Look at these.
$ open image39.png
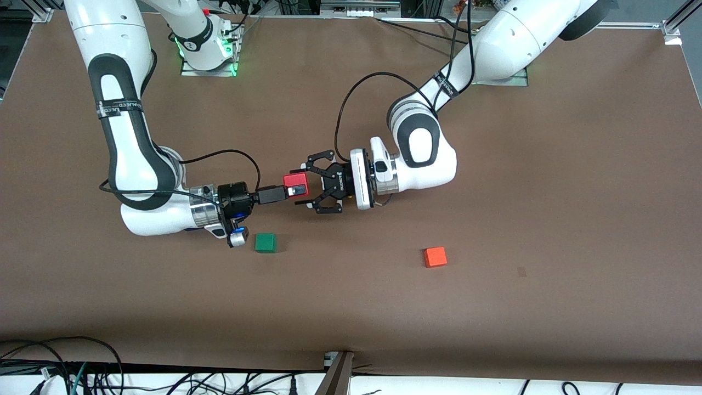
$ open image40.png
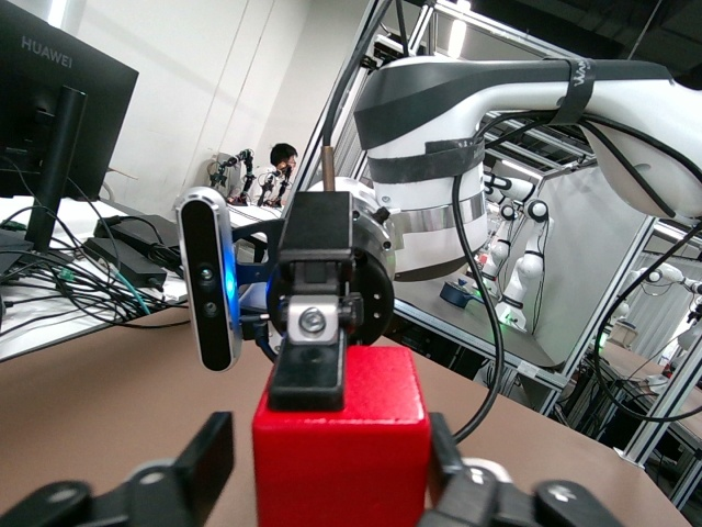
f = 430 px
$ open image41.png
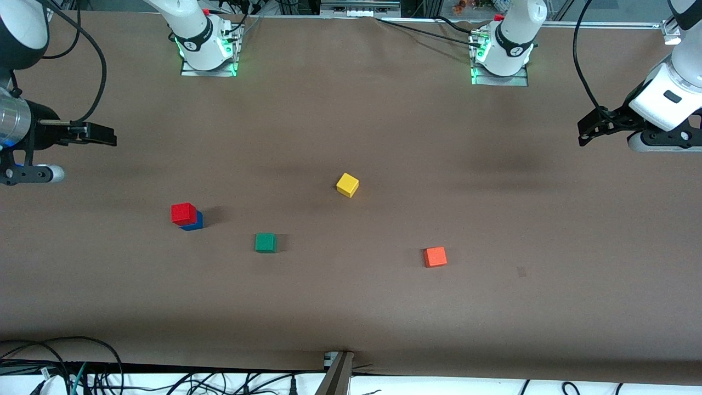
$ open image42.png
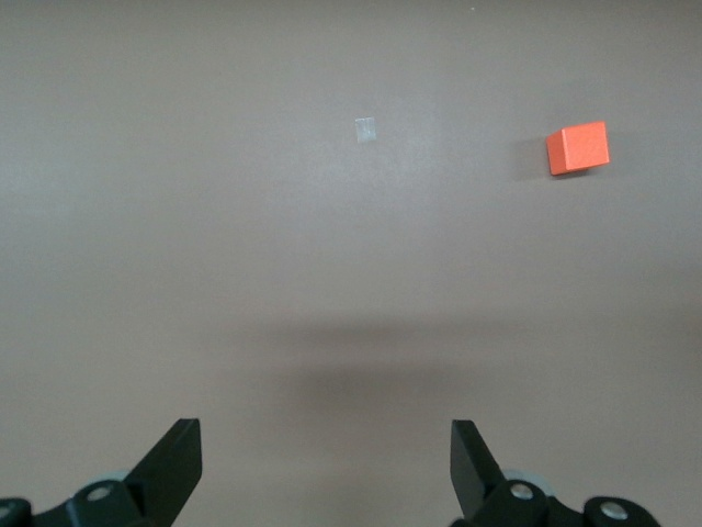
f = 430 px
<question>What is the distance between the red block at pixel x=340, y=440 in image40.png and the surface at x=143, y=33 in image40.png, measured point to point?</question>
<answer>327.0 cm</answer>
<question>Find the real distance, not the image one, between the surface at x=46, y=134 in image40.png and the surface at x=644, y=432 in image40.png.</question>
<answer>162.7 cm</answer>
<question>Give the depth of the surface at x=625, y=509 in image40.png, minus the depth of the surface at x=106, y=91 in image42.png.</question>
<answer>32.6 cm</answer>
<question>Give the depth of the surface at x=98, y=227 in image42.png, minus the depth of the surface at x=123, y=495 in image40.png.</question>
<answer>46.8 cm</answer>
